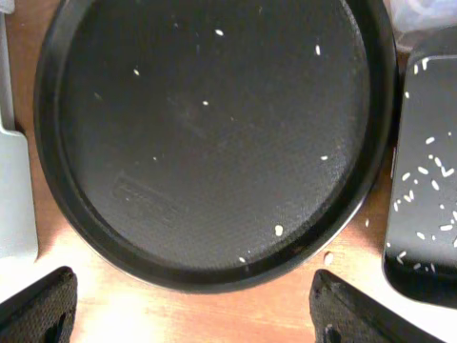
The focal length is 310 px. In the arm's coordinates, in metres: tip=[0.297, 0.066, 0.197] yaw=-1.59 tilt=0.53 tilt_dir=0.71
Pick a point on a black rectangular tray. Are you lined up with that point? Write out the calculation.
Black rectangular tray: pixel (432, 114)
Where the gripper would land: (272, 200)
Offset right in the image: about 0.119 m
Offset up in the image: about 0.073 m
Image right, in the arm's axes = (cos(yaw), sin(yaw)) = (cos(-1.59), sin(-1.59)) = (-0.019, -1.000)
Image up, in the arm's axes = (-sin(yaw), cos(yaw)) = (1.000, -0.019)
Move = offset right * image right + offset up * image up = 0.119 * (-0.019, -1.000) + 0.073 * (1.000, -0.019) = (0.071, -0.120) m
Target = tip + move = (0.297, 0.066) + (0.071, -0.120) = (0.368, -0.054) m
Distance to move = sqrt(0.071^2 + (-0.120)^2) = 0.139 m
Lined up (within 0.02 m)? 0.139 >= 0.02, so no
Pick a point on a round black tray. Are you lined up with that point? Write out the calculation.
Round black tray: pixel (213, 134)
Where the gripper would land: (272, 200)
Offset right in the image: about -0.057 m
Offset up in the image: about 0.061 m
Image right, in the arm's axes = (cos(yaw), sin(yaw)) = (cos(-1.59), sin(-1.59)) = (-0.019, -1.000)
Image up, in the arm's axes = (-sin(yaw), cos(yaw)) = (1.000, -0.019)
Move = offset right * image right + offset up * image up = -0.057 * (-0.019, -1.000) + 0.061 * (1.000, -0.019) = (0.062, 0.056) m
Target = tip + move = (0.297, 0.066) + (0.062, 0.056) = (0.359, 0.122) m
Distance to move = sqrt(0.062^2 + 0.056^2) = 0.084 m
Lined up (within 0.02 m)? 0.084 >= 0.02, so no
